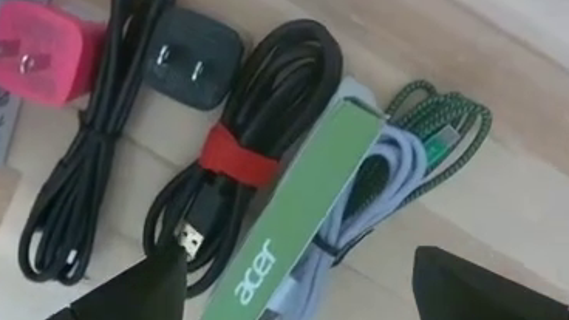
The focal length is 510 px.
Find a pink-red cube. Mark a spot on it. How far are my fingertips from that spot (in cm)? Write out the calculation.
Where the fingertips would meet: pixel (303, 263), depth: about 10.9 cm
Pink-red cube: pixel (36, 51), depth: about 18.6 cm
Forward = object depth - fingertip depth = 18.6 - 10.9 = 7.7 cm
Right of the fingertips: about -9.1 cm
Down from the fingertips: about -6.5 cm
Distance = sqrt(forward^2 + right^2 + down^2) = sqrt(7.7^2 + (-9.1)^2 + (-6.5)^2) = 13.6 cm
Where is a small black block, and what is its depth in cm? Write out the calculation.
Pixel: (190, 59)
Opposite edges: (174, 100), (209, 19)
Apparent size = sqrt((209 - 174)^2 + (100 - 19)^2) = 88 px
Actual size: about 3.2 cm
Depth = focal length * actual size / apparent size = 510 * 3.2 / 88 = 18.5 cm
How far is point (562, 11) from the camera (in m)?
0.201
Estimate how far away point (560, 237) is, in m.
0.229
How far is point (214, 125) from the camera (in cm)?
22.6
